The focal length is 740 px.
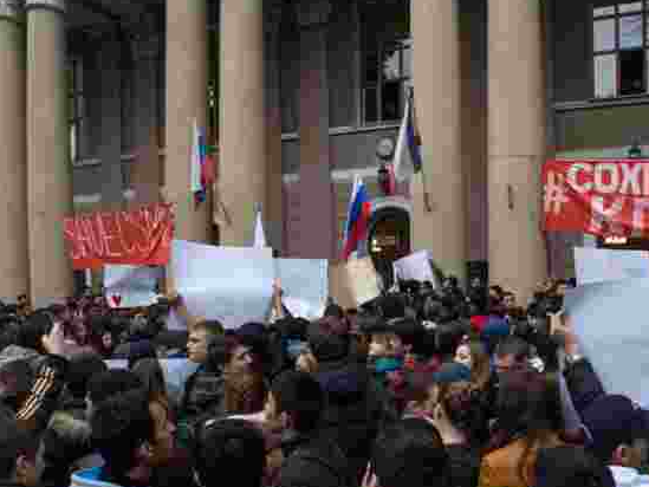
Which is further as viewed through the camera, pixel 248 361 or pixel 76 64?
pixel 76 64

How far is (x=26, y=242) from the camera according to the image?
63.3 feet

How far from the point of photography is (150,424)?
247cm

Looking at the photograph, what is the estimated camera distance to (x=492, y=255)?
1165 cm

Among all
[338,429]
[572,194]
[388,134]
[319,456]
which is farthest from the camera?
[388,134]

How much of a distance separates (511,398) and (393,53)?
54.9ft

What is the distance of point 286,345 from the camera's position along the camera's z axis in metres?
5.74

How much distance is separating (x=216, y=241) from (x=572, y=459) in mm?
16603

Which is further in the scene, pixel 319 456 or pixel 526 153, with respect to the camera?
pixel 526 153

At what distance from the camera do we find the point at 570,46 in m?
16.2

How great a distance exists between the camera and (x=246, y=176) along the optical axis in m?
14.8

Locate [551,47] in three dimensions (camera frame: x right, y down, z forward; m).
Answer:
(5.03, -4.31, 16.29)

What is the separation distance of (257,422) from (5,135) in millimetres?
18023

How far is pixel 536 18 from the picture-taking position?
1191 centimetres

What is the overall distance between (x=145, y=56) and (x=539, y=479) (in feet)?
73.8

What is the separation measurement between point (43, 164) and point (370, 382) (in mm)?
15761

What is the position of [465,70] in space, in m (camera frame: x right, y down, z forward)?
(3.29, -4.01, 17.30)

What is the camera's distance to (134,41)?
76.0ft

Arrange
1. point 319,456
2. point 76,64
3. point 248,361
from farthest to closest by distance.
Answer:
point 76,64, point 248,361, point 319,456

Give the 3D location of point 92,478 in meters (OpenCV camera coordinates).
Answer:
(-0.76, 0.77, 2.45)

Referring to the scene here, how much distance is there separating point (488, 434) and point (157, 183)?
19339mm

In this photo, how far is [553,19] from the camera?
53.4 ft

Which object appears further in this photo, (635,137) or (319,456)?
(635,137)
